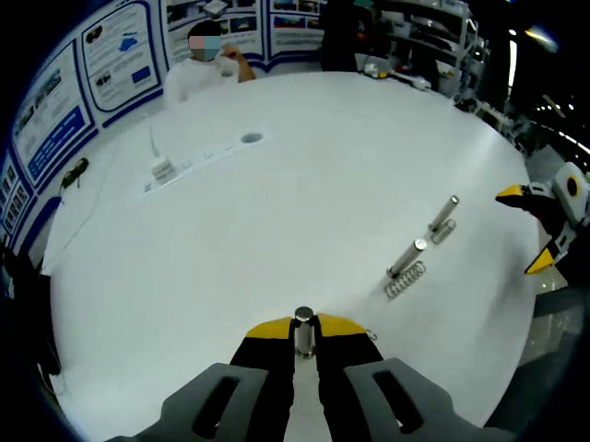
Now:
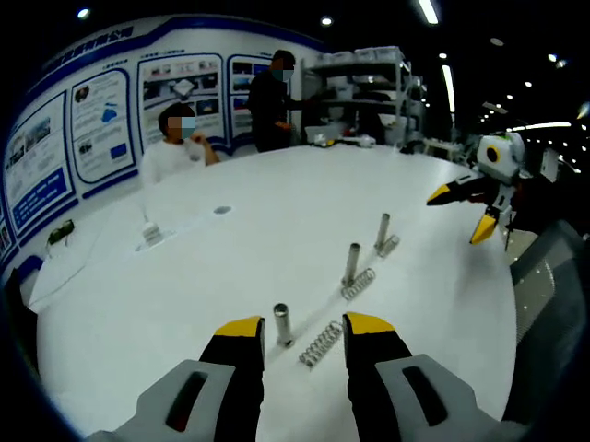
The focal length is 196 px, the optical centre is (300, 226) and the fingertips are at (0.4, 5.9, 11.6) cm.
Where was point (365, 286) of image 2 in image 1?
[411, 283]
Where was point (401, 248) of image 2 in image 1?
[454, 236]
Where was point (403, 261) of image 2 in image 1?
[453, 253]
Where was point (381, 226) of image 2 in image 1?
[443, 210]
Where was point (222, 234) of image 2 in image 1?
[249, 170]
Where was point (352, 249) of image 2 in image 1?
[416, 246]
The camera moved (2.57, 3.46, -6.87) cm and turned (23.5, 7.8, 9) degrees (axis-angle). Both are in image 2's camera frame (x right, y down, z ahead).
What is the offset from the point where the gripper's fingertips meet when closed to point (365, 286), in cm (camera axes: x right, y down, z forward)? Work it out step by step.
Match in image 1: (411, 283)
Lens distortion: large, but it has little effect on this depth
Without the rotation = (411, 283) rotated by (-23.5, -7.8, -9) degrees = (412, 358)
Disparity in y = 358 - 286 = 72 px
Pixels from centre = 358 - 226 = 132 px
Depth = (focal length * move down - pixels from centre * move ahead) / disparity = (196 * 3.46 - 132 * (-6.87)) / 72 = (678.16 - (-906.84)) / 72 = 1585 / 72 = 22.0 cm
Right of the camera: about 7.9 cm
Down from the camera: about 7.3 cm
Offset = (right, down, depth) - fingertips = (7.9, 7.3, 22.0) - (0.4, 5.9, 11.6) = (7.5, 1.4, 10.4) cm
Would the fingertips close on that exact spot? no
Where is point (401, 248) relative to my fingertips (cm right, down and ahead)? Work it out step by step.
Match in image 1: (454, 236)
Lens distortion: too large to triangulate
Depth: about 28.8 cm
Right of the camera: about 16.5 cm
Down from the camera: about 3.6 cm
Offset = (right, down, depth) - fingertips = (16.5, 3.6, 28.8) - (0.4, 5.9, 11.6) = (16.1, -2.3, 17.2) cm
Would the fingertips close on that exact spot? no
